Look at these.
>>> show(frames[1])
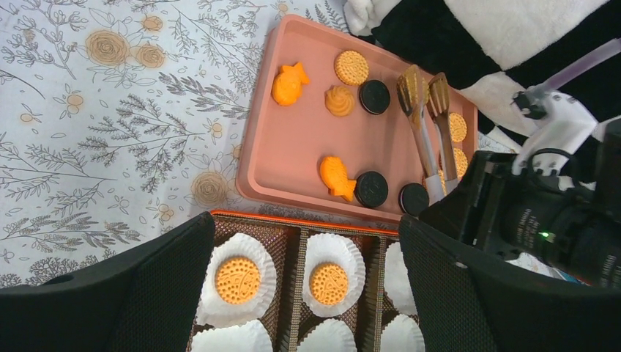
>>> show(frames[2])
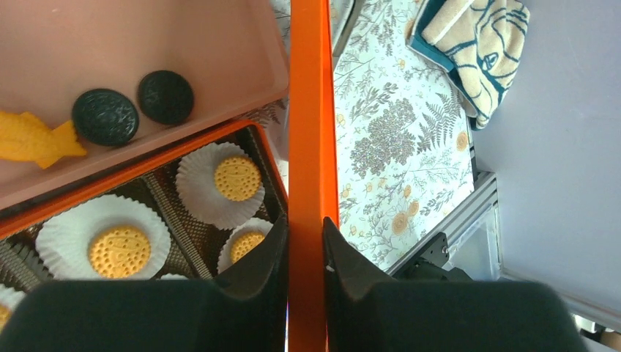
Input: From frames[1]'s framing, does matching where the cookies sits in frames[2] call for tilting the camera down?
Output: No
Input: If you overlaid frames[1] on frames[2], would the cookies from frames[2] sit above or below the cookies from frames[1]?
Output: Below
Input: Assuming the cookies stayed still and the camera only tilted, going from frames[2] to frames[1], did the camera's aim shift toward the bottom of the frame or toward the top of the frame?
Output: Toward the bottom of the frame
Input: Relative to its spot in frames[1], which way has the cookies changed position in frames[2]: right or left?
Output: Left
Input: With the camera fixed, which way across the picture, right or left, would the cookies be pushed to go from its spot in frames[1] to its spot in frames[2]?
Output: Left
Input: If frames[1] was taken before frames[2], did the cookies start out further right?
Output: Yes
